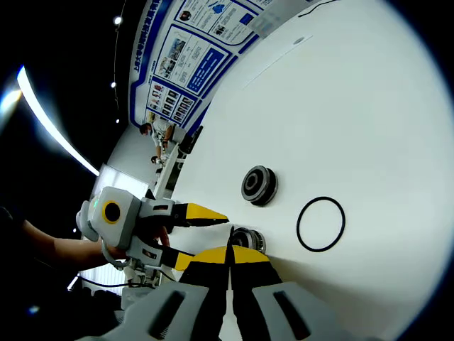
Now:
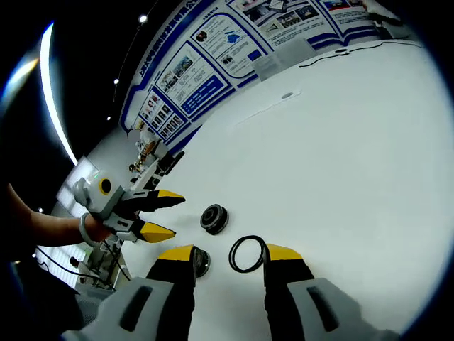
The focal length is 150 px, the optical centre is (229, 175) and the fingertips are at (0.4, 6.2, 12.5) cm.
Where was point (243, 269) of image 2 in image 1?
[316, 247]
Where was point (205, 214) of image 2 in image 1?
[246, 182]
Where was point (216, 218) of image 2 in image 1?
[263, 183]
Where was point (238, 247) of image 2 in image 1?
[303, 216]
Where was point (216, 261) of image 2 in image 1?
[273, 241]
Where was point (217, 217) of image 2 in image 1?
[264, 183]
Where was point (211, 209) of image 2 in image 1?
[253, 173]
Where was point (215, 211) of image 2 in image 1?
[259, 175]
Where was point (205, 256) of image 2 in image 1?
[257, 237]
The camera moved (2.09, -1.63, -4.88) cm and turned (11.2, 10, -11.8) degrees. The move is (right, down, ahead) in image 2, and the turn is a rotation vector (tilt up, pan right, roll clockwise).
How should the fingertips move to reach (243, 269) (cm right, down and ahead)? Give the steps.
Same point in image 1: (316, 247)
Lens distortion: too large to triangulate
Depth ≈ 13.5 cm
Right of the camera ≈ 1.4 cm
Down from the camera ≈ 9.8 cm
Offset = (right, down, depth) - fingertips = (1.4, 9.8, 13.5) - (0.4, 6.2, 12.5) = (1.0, 3.6, 1.0) cm
If I closed now, would that point be between the fingertips? no
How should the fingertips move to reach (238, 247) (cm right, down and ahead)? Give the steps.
Same point in image 1: (303, 216)
Lens distortion: too large to triangulate
Depth ≈ 16.1 cm
Right of the camera ≈ 1.0 cm
Down from the camera ≈ 8.4 cm
Offset = (right, down, depth) - fingertips = (1.0, 8.4, 16.1) - (0.4, 6.2, 12.5) = (0.6, 2.2, 3.6) cm
If I closed now, would that point be between the fingertips? no
